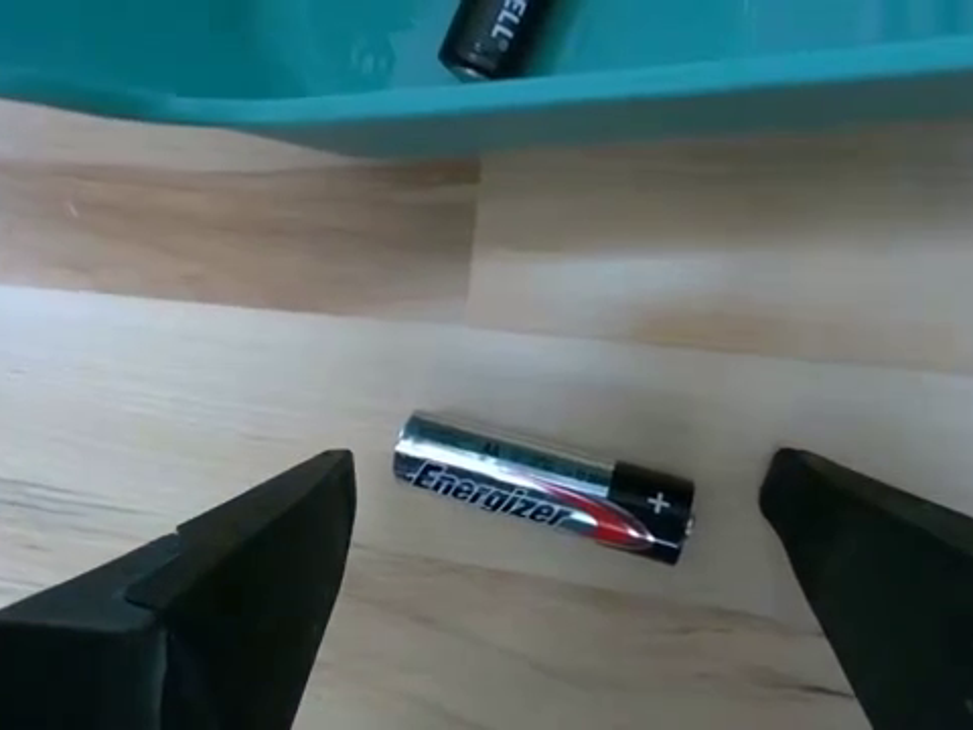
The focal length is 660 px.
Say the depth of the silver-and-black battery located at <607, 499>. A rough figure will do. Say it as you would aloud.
Ten centimetres

